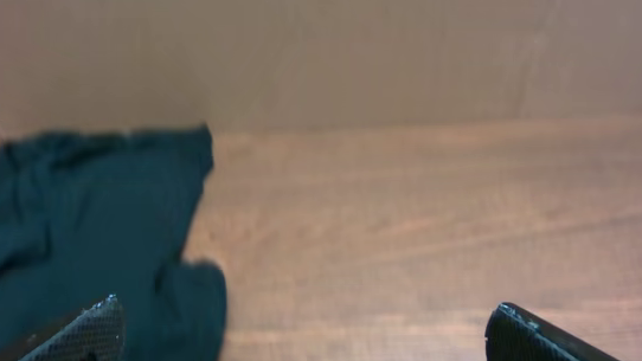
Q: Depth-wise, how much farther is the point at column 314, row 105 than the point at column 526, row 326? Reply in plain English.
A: The depth gap between the point at column 526, row 326 and the farther point at column 314, row 105 is 50.7 cm.
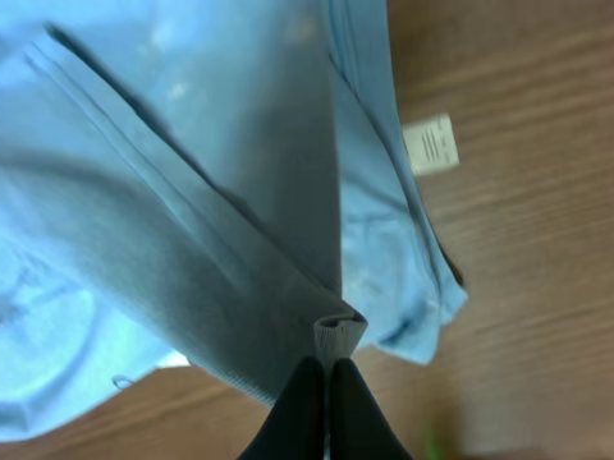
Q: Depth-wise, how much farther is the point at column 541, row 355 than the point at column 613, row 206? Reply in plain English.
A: The depth gap between the point at column 613, row 206 and the farther point at column 541, row 355 is 6.5 cm.
